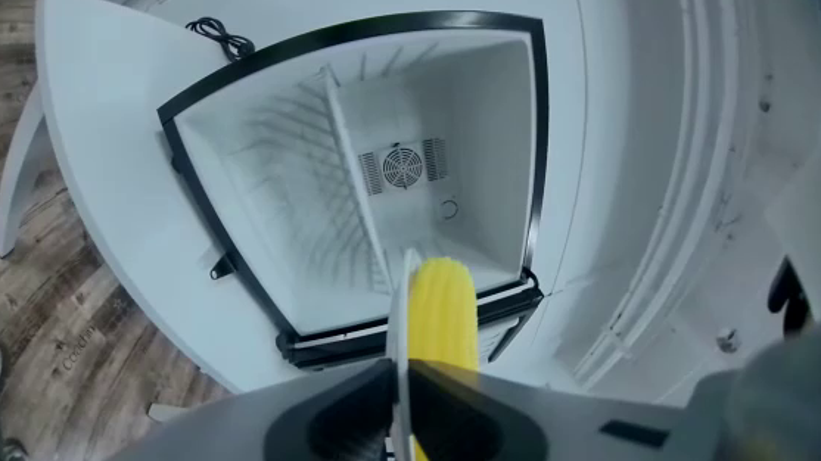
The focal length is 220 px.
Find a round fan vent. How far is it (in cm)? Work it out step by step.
Pixel: (401, 167)
Endpoints: (383, 167), (422, 167)
Span in the image = 422 - 383 = 39 px
Actual span ≈ 8.0 cm
Distance = focal length · actual span / span in the image = 220 · 8.0 / 39 = 45.1 cm
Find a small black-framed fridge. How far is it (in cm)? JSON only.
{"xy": [304, 187], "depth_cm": 42.7}
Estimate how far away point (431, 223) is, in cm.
52.7
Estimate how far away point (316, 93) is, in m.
0.315
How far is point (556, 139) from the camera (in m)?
0.924
